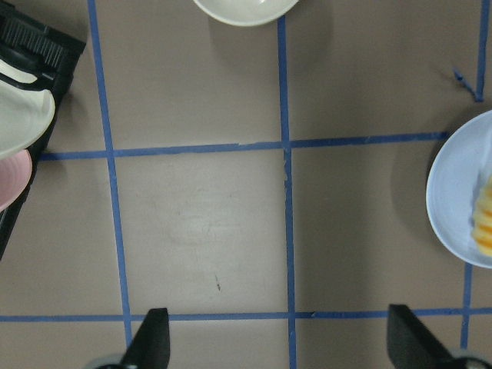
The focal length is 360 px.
How far in front of the tool tip does the plate at (462, 167) sit along the tool axis, ignoring sideways offset?
[A] 30 centimeters
[B] 99 centimeters
[C] 55 centimeters
=> A
Estimate the left/right move needed to align the gripper with the plate at (462, 167).
[A] 26 centimeters to the left
[B] 26 centimeters to the right
=> B
In the eye-in-hand camera, how far vertically is the plate at (462, 167) from the gripper's approach line?
[A] 5 centimeters down
[B] 5 centimeters up
=> B
